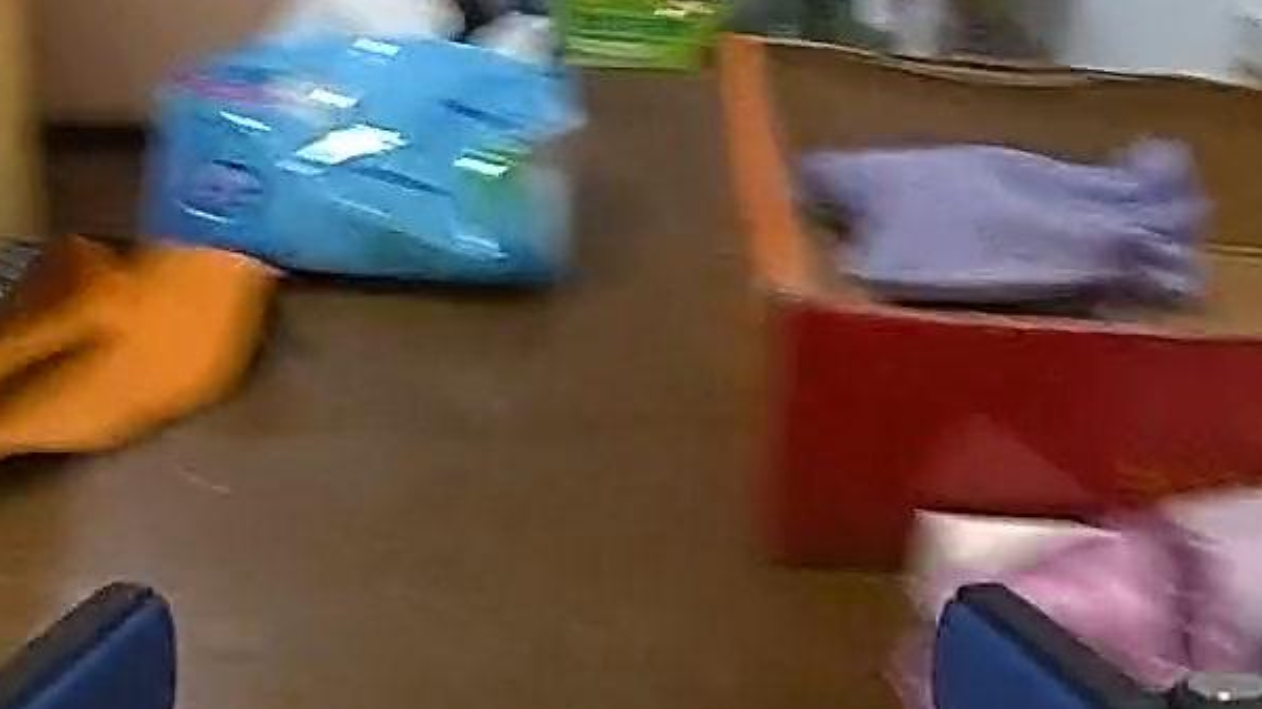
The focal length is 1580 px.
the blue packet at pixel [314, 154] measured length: 13.4 cm
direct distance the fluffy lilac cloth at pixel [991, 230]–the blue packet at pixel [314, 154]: 22.4 cm
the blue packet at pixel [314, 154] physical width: 8.0 cm
